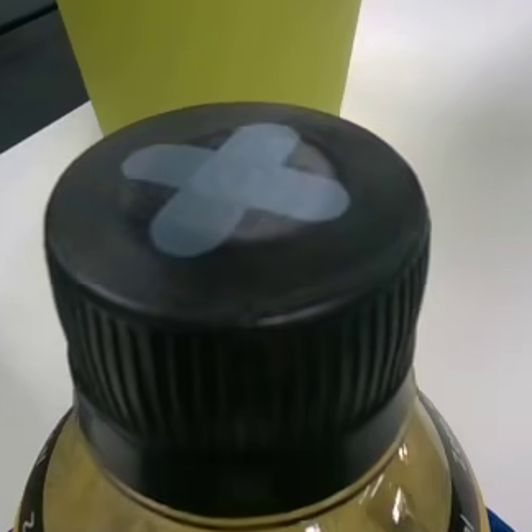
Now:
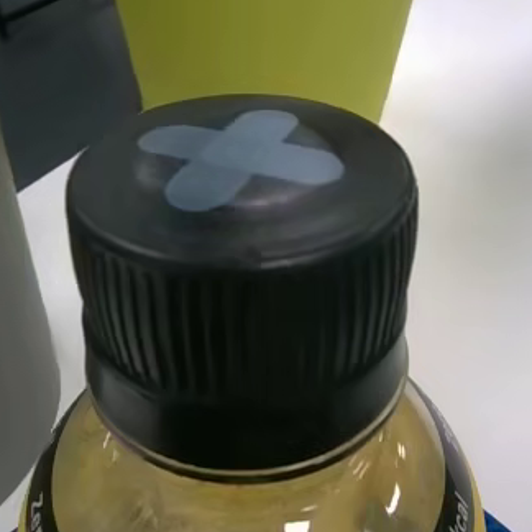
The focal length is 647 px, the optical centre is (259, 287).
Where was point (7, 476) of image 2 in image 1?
out of view
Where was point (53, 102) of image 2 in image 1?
[30, 119]
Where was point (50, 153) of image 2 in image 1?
hidden
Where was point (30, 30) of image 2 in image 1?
[8, 49]
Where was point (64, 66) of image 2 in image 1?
[42, 84]
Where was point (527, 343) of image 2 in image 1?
[505, 328]
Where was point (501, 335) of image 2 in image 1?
[476, 320]
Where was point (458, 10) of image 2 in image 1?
out of view
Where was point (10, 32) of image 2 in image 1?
out of view
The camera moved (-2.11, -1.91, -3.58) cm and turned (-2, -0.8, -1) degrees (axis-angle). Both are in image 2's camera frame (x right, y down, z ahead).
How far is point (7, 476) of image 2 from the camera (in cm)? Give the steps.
Same point in image 1: out of view, so can't triangulate
Estimated depth ≈ 28.1 cm
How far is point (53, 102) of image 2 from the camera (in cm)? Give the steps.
Same point in image 1: (30, 119)
Lens distortion: small
Corrected for the turn = (30, 119) rotated by (2, 0.8, 1) degrees = (41, 92)
Parallax in x = 41 - 53 = -12 px
Pixels from centre = 41 - 259 = -218 px
Depth = (focal length · move right - pixels from centre · move ahead) / parallax = (647 · (-2.11) - (-218) · (-3.58)) / (-12) = (-1365.17 - 780.44) / (-12) = -2145.61 / (-12) = 178.8 cm
